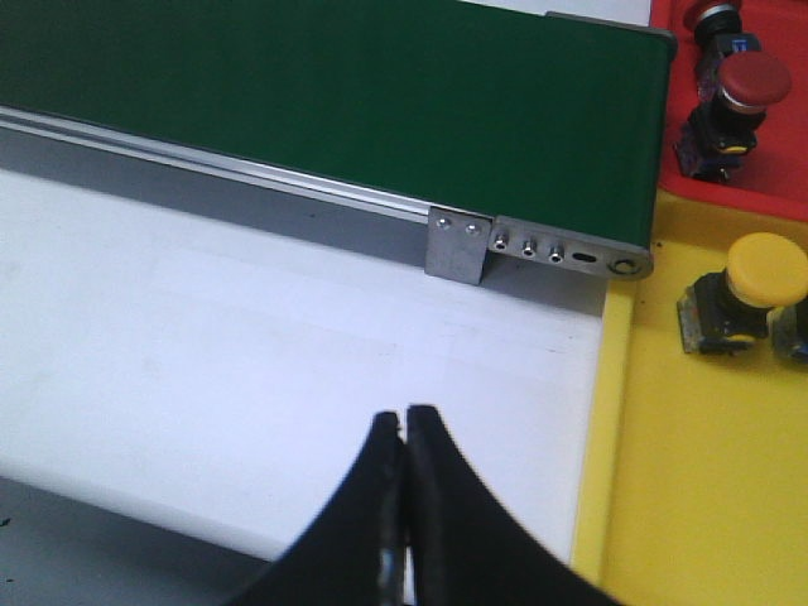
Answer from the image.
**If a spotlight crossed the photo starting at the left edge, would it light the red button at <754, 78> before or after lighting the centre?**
After

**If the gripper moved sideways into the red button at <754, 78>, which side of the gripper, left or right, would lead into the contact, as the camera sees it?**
Right

